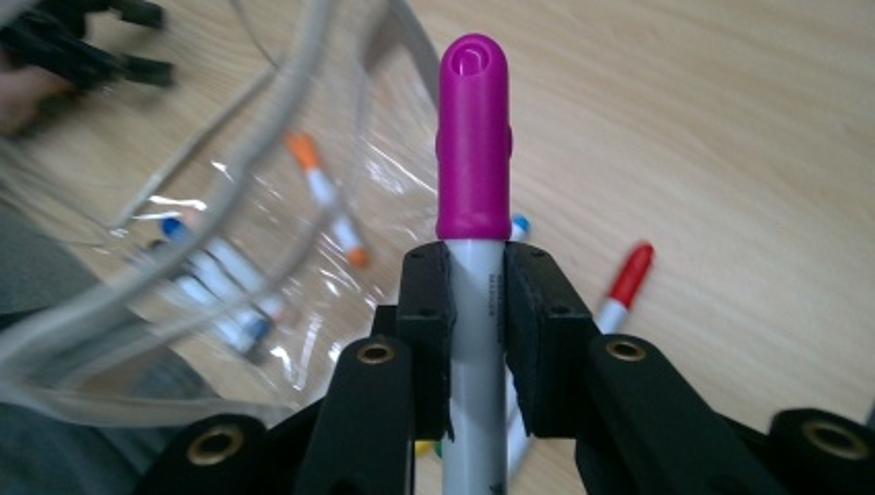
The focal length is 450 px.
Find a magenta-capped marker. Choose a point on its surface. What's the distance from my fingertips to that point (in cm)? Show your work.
Where the fingertips would meet: at (472, 273), depth ≈ 11.2 cm
Magenta-capped marker: at (475, 143), depth ≈ 10.7 cm
Ahead = object depth − fingertip depth = 10.7 − 11.2 = -0.5 cm
Right of the fingertips ≈ 0.1 cm
Down from the fingertips ≈ -3.1 cm
Total distance = √(ahead² + right² + down²) = √((-0.5)² + 0.1² + (-3.1)²) = 3.1 cm
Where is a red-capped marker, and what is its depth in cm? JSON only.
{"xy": [632, 273], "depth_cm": 28.6}
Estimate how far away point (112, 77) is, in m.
0.387
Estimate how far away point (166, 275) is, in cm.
34.1
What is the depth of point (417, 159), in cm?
35.7
